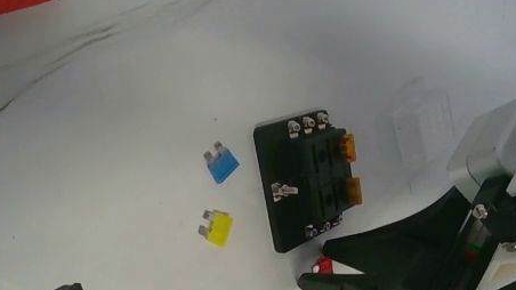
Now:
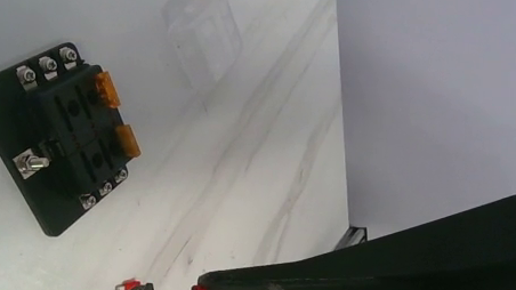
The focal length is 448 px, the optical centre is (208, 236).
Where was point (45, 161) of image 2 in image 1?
[296, 189]
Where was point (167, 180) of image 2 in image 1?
hidden
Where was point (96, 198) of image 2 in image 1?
[317, 231]
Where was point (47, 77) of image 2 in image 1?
[305, 131]
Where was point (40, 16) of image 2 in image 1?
[308, 89]
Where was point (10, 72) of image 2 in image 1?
[283, 123]
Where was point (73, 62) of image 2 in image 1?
[324, 124]
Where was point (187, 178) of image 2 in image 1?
hidden
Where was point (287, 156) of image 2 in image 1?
hidden
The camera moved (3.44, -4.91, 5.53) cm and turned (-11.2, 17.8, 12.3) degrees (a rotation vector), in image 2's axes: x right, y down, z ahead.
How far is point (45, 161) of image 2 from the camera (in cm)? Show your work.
Match in image 1: (296, 189)
Lens distortion: small
With the camera's turn undone = (296, 189) rotated by (11.2, -17.8, -12.3) degrees = (135, 95)
Disparity in x = 135 - 45 = 90 px
Pixels from centre = 135 - 208 = -73 px
Depth = (focal length * move right - pixels from centre * move ahead) / disparity = (448 * 3.44 - (-73) * 5.53) / 90 = (1541.12 - (-403.69)) / 90 = 1944.81 / 90 = 21.6 cm
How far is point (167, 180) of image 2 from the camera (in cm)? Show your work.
Match in image 1: hidden, so can't triangulate
Depth: about 32.7 cm
